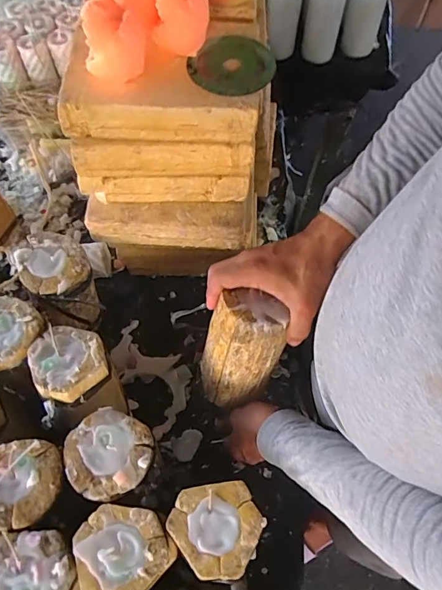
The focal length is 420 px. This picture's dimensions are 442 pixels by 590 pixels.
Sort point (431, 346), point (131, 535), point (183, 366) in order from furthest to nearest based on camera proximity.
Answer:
point (183, 366) > point (131, 535) > point (431, 346)

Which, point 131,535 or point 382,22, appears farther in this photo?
point 382,22

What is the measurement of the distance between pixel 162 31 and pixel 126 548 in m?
0.516

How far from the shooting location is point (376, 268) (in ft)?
0.994

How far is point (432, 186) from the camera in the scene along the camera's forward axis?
27.3 centimetres

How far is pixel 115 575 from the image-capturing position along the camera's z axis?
35.7 centimetres

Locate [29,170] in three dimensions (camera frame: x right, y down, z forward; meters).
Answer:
(-0.353, -0.214, 0.798)

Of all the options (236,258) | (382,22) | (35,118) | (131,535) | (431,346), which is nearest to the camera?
(431,346)

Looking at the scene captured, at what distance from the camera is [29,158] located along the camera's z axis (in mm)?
804

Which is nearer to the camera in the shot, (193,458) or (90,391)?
(90,391)

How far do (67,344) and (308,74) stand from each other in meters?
0.828

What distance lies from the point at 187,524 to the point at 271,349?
202 millimetres

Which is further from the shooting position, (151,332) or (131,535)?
(151,332)

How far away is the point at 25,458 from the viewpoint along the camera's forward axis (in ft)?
1.352

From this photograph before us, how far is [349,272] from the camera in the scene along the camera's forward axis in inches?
13.44

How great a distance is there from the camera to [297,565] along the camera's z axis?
1.602ft

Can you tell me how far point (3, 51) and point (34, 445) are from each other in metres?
0.701

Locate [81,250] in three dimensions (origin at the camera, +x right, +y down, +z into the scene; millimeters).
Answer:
(-179, -48, 544)

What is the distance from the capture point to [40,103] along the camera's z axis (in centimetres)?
79.0

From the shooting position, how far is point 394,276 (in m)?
0.281

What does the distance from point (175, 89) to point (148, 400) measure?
0.395 meters

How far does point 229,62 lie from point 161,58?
7.3 centimetres

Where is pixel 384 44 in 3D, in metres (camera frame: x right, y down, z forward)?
(0.347, -0.516, 0.987)
